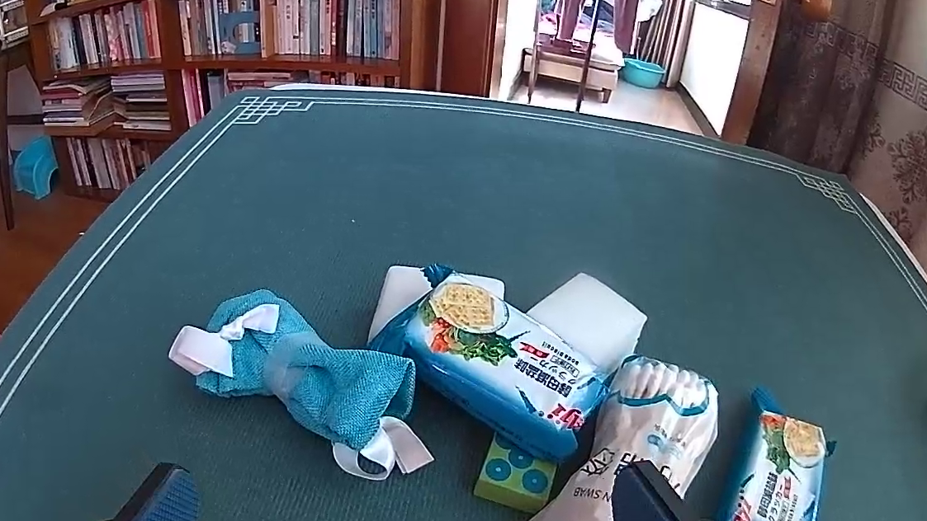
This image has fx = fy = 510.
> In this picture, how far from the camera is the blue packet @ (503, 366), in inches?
7.6 in.
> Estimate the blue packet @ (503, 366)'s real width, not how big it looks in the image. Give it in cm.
4.7 cm.
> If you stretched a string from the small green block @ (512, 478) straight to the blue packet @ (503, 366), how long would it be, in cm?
4.4 cm.
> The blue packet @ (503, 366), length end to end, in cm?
8.4 cm.
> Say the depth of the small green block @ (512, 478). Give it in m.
0.190 m.
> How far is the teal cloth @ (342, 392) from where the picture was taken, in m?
0.185 m.
